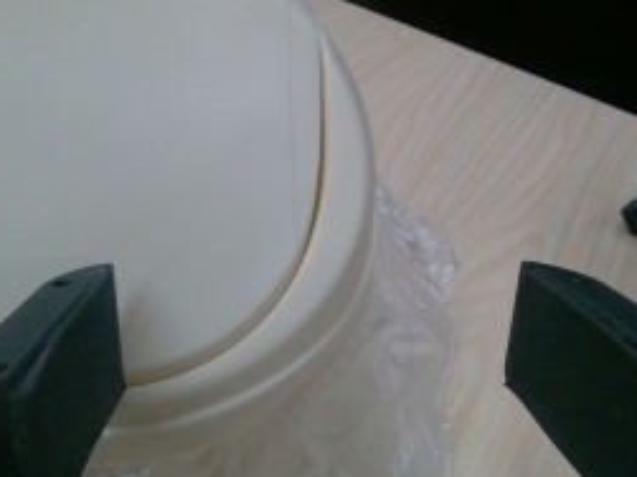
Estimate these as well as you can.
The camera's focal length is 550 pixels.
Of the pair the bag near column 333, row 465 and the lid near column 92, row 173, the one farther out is the bag.
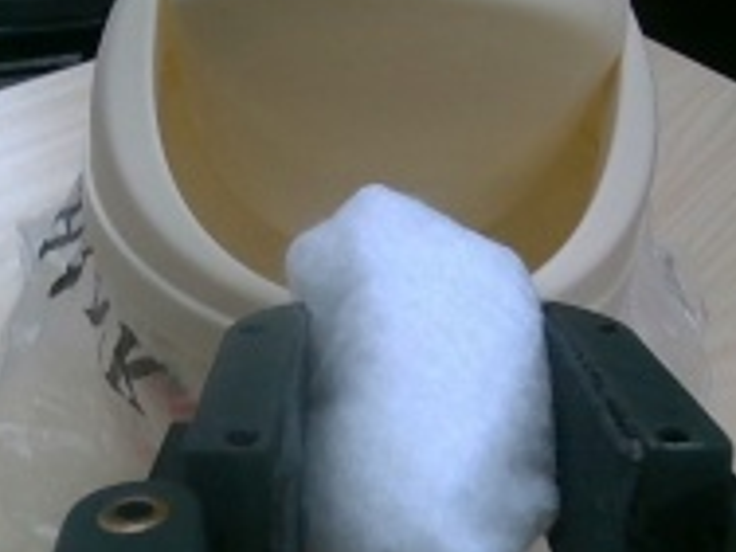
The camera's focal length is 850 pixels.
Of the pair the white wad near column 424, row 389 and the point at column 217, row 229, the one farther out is the point at column 217, row 229.
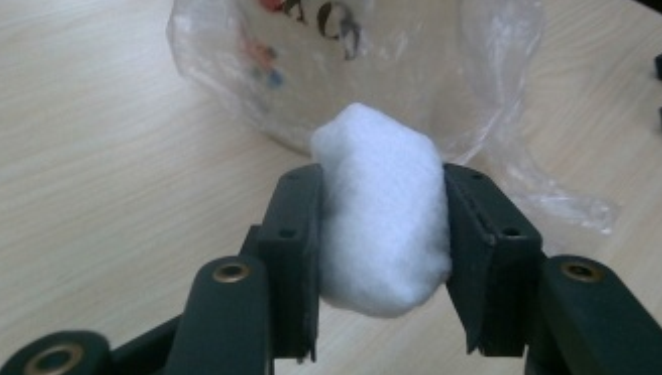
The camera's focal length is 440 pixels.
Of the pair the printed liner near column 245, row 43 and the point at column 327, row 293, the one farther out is the printed liner near column 245, row 43.
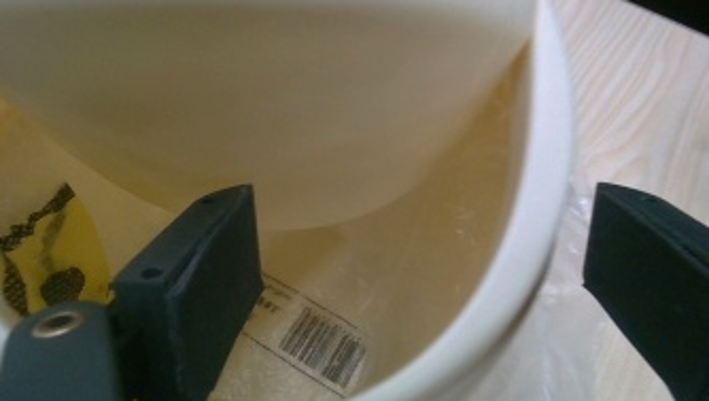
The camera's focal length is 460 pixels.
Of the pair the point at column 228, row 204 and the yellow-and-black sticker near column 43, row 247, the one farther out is the yellow-and-black sticker near column 43, row 247.
